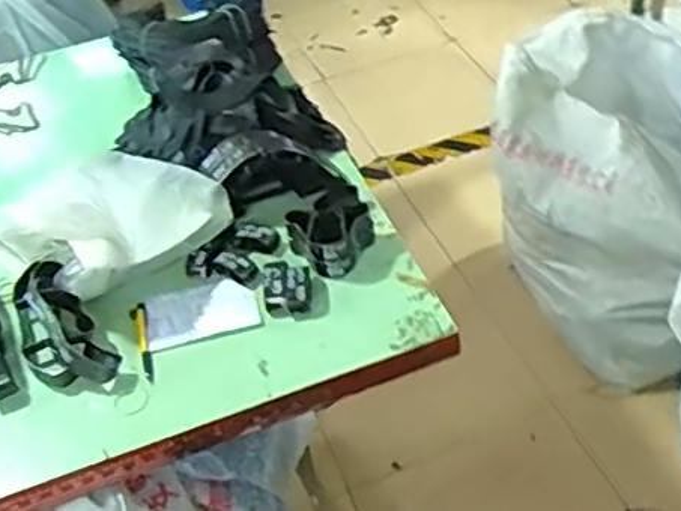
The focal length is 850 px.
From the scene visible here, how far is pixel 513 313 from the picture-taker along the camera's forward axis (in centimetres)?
204.9

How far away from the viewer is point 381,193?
2396mm

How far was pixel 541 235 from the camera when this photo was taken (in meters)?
1.846

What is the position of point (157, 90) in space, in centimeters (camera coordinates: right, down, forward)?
(-30.0, -27.0, 140.0)

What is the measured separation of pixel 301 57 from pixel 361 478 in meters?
1.542

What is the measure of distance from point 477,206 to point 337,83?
0.745 metres

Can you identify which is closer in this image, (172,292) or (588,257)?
(172,292)

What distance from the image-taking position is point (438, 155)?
8.153ft

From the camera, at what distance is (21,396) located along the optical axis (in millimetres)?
1056

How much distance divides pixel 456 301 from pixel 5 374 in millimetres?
1262

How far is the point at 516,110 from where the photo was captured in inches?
72.45

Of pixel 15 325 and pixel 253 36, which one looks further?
pixel 253 36

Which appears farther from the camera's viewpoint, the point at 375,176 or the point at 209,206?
the point at 375,176

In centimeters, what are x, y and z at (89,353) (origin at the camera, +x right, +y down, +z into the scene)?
(-31.7, 12.4, 108.4)

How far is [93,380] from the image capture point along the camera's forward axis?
1.041 m

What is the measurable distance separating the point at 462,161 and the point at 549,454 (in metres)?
0.951

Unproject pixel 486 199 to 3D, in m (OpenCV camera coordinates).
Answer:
(0.403, -0.156, 2.325)

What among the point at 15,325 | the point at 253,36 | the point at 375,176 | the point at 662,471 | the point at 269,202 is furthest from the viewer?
the point at 375,176

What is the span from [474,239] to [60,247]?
1283 millimetres

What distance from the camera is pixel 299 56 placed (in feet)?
9.255

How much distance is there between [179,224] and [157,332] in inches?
5.87

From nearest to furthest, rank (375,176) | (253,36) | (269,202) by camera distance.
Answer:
(269,202)
(253,36)
(375,176)

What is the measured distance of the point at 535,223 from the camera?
1.828 meters
